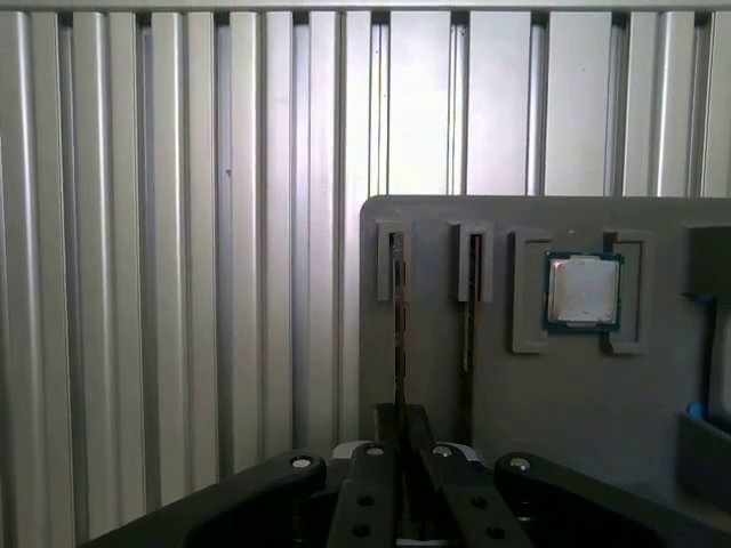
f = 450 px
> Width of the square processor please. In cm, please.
Roughly 3.4 cm
